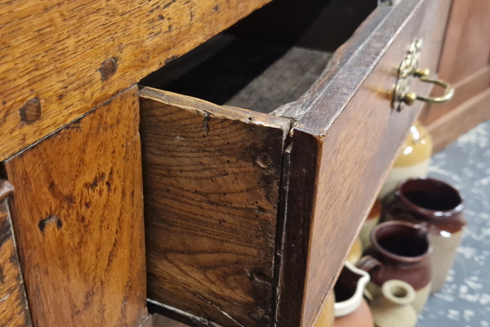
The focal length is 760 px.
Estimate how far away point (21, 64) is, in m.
0.458
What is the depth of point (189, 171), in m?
0.572
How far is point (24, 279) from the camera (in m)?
0.499
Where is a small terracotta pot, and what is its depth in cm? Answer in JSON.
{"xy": [350, 321], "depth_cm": 120.5}
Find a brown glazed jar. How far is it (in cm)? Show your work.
Location: (433, 216)
Edges: (411, 178), (451, 267)
Span in pixels = sqrt((451 - 411)**2 + (267 - 178)**2) = 98 px
Physical span ~ 19.2 cm
Depth = focal length * physical span / span in pixels = 760 * 19.2 / 98 = 148.9 cm
